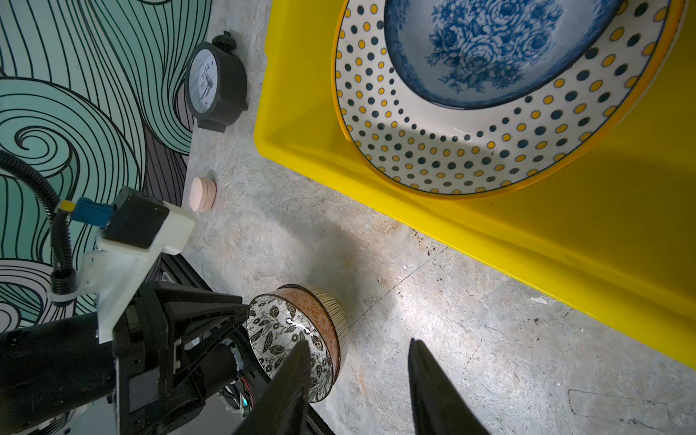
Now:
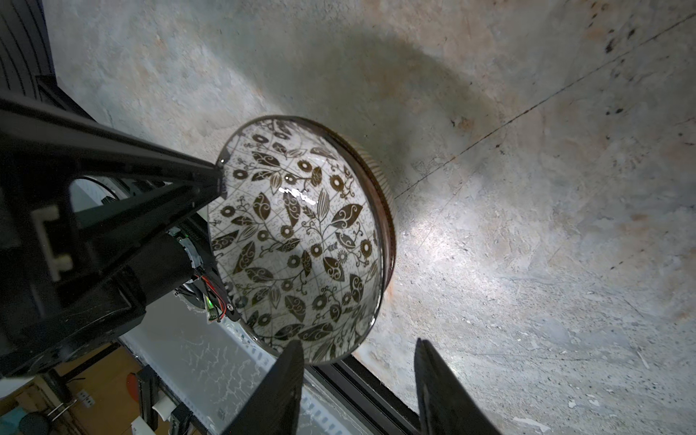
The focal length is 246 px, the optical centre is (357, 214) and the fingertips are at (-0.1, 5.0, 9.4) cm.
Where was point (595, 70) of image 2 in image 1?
[426, 262]
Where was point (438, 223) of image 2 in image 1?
[380, 335]
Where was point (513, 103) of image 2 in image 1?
[400, 273]
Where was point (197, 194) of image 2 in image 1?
[236, 320]
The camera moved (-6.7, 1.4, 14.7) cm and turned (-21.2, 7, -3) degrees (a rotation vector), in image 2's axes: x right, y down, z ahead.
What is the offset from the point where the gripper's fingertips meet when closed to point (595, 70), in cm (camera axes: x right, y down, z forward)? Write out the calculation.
Match in image 1: (426, 262)
Lens distortion: small
With the camera's turn undone = (426, 262) rotated by (21.2, -7, 3) degrees = (394, 172)
Parallax in x = 394 - 595 = -201 px
Pixels from centre = 394 - 357 = 37 px
Depth = (focal length * move right - pixels from centre * move ahead) / parallax = (246 * (-6.7) - 37 * 14.7) / (-201) = (-1648.2 - 543.9) / (-201) = -2192.1 / (-201) = 10.9 cm
Right of the camera ~ 10.6 cm
Down from the camera ~ -6.0 cm
From the fingertips = (right, down, depth) - fingertips = (10.6, -6.0, 10.9) - (-0.1, 5.0, 9.4) = (10.7, -11.0, 1.5) cm
Between the fingers? no
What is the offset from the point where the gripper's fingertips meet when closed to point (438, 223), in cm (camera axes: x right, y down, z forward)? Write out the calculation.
Match in image 1: (380, 335)
Lens distortion: small
With the camera's turn undone = (380, 335) rotated by (21.2, -7, 3) degrees = (345, 235)
Parallax in x = 345 - 438 = -93 px
Pixels from centre = 345 - 357 = -12 px
Depth = (focal length * move right - pixels from centre * move ahead) / parallax = (246 * (-6.7) - (-12) * 14.7) / (-93) = (-1648.2 - (-176.4)) / (-93) = -1471.8 / (-93) = 15.8 cm
Right of the camera = (x - centre x) * depth / focal length = (438 - 357) * 15.8 / 246 = 5.2 cm
Down from the camera = (y - centre y) * depth / focal length = (223 - 214) * 15.8 / 246 = 0.6 cm
From the fingertips = (right, down, depth) - fingertips = (5.2, 0.6, 15.8) - (-0.1, 5.0, 9.4) = (5.3, -4.4, 6.4) cm
Between the fingers? no
